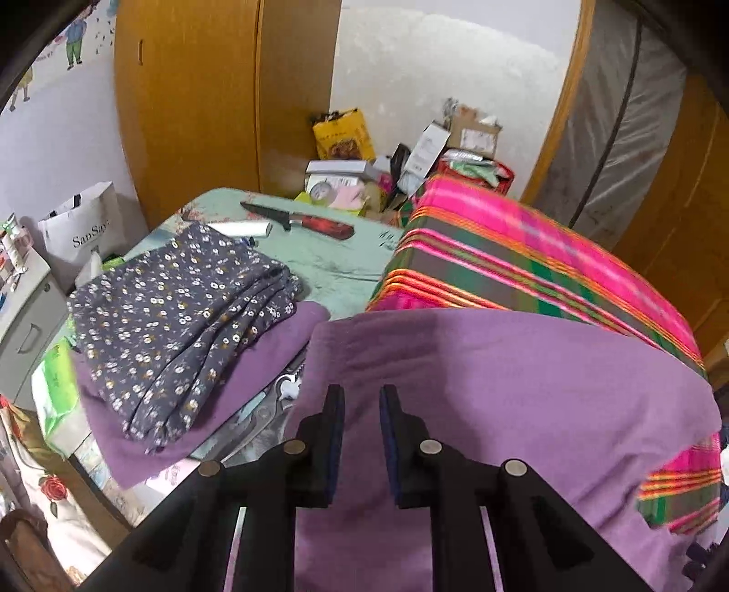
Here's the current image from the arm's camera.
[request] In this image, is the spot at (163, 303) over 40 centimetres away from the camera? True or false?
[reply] false
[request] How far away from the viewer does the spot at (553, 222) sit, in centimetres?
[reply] ~39 centimetres
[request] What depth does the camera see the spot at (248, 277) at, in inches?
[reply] ~11 inches
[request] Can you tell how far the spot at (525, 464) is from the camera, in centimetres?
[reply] ~6 centimetres
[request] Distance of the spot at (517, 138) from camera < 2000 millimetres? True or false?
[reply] true
